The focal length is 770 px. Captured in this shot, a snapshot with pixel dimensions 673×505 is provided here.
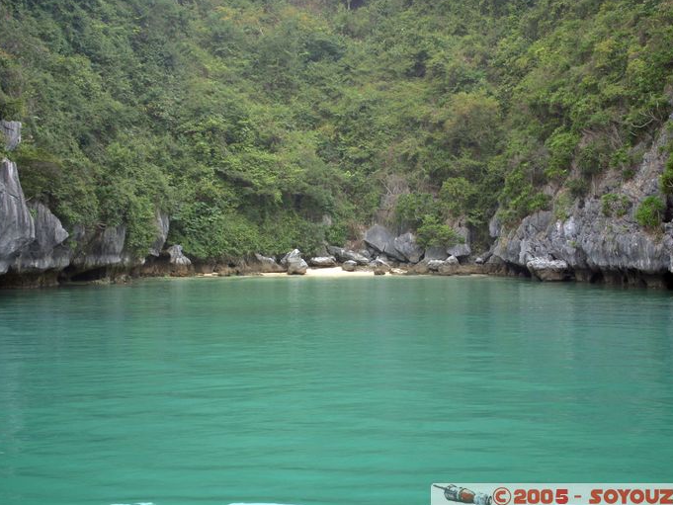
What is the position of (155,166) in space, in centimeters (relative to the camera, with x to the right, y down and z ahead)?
(-1013, -482, 4295)

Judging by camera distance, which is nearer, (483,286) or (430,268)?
(483,286)

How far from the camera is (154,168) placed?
138 ft

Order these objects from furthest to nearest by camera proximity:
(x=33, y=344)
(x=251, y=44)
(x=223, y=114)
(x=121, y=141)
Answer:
1. (x=251, y=44)
2. (x=223, y=114)
3. (x=121, y=141)
4. (x=33, y=344)

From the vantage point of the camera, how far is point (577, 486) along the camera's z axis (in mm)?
6182

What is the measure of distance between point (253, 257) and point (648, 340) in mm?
35442

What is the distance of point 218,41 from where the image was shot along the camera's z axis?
64496 mm

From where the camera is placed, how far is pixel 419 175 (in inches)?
2111

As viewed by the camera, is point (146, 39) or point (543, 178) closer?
point (543, 178)

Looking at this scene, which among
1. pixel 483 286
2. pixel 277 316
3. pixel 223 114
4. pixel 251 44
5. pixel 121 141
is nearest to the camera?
pixel 277 316

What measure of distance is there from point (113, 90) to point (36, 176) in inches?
713

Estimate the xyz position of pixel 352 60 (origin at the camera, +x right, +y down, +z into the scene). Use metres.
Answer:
(1.36, -16.54, 66.10)

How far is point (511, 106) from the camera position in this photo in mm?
52058

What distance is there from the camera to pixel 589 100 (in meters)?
37.2

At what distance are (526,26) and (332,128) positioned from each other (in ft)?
53.3

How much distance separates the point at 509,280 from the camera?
39.2m

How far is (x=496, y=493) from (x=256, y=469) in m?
2.09

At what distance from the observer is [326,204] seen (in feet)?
173

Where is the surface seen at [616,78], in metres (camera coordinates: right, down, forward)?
(13.37, -8.32, 36.62)

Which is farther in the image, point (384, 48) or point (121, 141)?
point (384, 48)

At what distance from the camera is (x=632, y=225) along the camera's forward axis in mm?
30164

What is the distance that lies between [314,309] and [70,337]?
7.84 metres

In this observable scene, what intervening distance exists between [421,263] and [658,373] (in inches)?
1477
